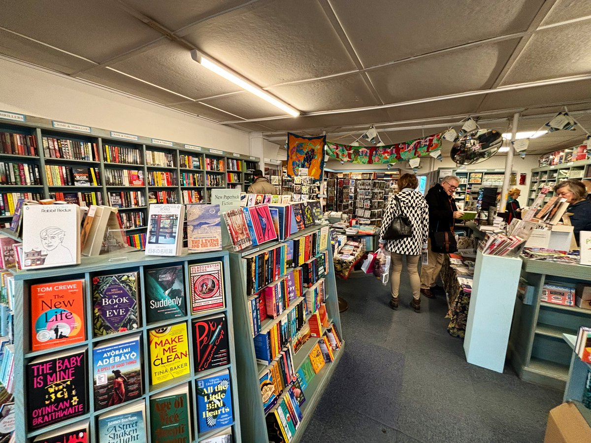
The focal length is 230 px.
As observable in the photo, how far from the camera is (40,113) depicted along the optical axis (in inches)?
109

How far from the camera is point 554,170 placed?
6375mm

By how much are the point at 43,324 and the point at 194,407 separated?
74cm

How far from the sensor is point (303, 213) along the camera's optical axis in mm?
2035

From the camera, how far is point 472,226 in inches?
151

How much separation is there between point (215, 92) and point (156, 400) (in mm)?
3505

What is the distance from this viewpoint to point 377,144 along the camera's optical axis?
4.75m

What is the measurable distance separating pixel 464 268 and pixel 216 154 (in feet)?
16.2

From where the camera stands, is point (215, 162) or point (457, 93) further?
point (215, 162)

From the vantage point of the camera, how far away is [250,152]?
604 cm

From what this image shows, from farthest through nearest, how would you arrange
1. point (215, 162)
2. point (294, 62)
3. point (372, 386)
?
point (215, 162), point (294, 62), point (372, 386)

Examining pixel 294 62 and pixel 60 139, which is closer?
pixel 294 62

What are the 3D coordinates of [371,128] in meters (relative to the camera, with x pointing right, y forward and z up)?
(1.44, 4.32, 1.78)

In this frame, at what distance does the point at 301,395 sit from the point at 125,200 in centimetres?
375

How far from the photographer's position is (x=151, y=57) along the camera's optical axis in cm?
238

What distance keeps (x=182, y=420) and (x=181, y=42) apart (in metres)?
2.79

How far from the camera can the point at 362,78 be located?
2.65 meters

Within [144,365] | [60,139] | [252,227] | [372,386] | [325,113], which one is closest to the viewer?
[144,365]

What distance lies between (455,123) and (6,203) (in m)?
6.75

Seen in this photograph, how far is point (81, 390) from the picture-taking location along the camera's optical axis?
0.90 metres

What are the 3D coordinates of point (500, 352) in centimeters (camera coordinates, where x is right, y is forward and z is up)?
(194, 214, -124)

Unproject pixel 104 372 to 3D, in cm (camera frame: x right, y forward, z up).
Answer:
(-80, 94, -63)

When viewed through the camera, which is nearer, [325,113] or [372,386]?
[372,386]
